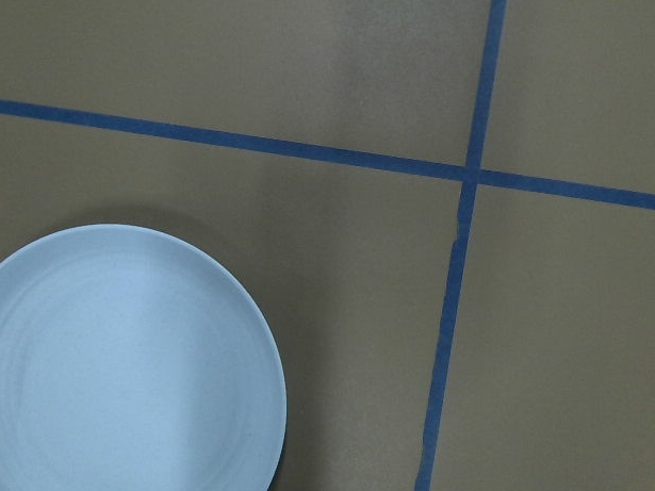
dist the spot at pixel (504, 77) to the spot at pixel (583, 189)? Measure in centimetres. 9.1 cm
dist the spot at pixel (83, 29) to the spot at pixel (28, 189)? Measure in centimetres. 11.7 cm
dist the spot at pixel (144, 349) to the spot at pixel (412, 340)? Measure in centimetres. 18.0 cm
depth of the spot at pixel (412, 340)
Measure in centimetres. 33.0 cm
depth from camera for the spot at pixel (127, 85)
Measure in centimetres. 33.9 cm
